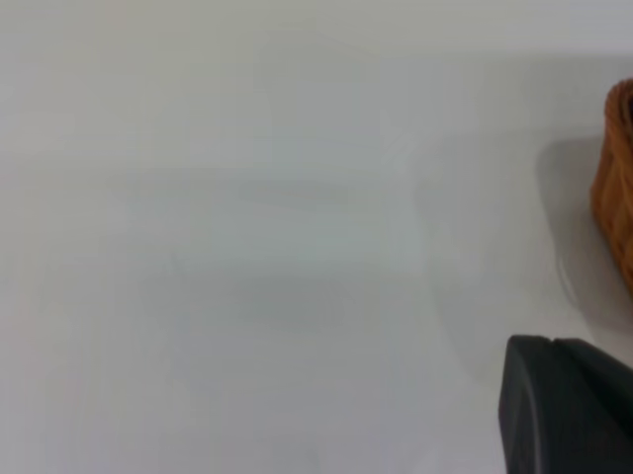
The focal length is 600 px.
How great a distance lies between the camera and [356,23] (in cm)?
51.4

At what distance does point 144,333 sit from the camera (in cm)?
38.7

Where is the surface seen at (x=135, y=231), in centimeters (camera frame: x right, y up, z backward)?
(-13.0, 0.8, -42.0)

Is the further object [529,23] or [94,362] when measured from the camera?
[529,23]

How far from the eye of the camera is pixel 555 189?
17.82 inches

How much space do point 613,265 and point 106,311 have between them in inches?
13.58

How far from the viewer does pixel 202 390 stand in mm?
372

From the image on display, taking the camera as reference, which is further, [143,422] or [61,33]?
[61,33]

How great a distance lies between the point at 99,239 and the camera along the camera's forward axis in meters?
0.41

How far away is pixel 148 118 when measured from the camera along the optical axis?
1.518ft

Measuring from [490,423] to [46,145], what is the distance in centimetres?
36.1

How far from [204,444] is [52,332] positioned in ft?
0.40

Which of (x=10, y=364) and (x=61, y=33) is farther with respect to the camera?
(x=61, y=33)

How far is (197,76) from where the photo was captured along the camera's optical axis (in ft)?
1.59

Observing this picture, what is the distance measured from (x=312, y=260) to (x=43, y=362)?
18.0cm

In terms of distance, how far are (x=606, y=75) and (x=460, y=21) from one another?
128 millimetres

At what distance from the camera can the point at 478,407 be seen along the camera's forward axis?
14.80 inches

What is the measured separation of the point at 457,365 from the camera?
38.7cm

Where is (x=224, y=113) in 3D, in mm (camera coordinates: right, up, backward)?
(-77, 101, -470)

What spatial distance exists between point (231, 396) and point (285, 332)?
0.05 m

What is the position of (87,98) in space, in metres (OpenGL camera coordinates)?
(-0.180, 0.111, -0.467)
